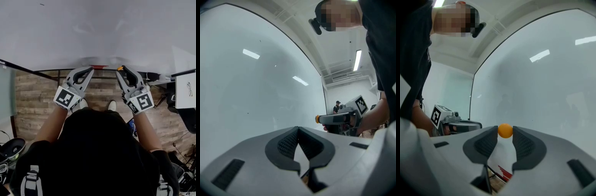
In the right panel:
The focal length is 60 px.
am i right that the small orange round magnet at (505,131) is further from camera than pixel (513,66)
nope
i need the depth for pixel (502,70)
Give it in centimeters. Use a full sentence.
The distance between the lens and pixel (502,70) is 28.4 centimeters.
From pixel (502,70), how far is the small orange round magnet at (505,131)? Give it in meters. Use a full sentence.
The direct distance between pixel (502,70) and the small orange round magnet at (505,131) works out to 0.280 meters.
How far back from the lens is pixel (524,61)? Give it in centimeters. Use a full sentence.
The range from the camera to pixel (524,61) is 19.0 centimeters.
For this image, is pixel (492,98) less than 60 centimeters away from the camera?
yep
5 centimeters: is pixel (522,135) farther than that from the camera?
yep
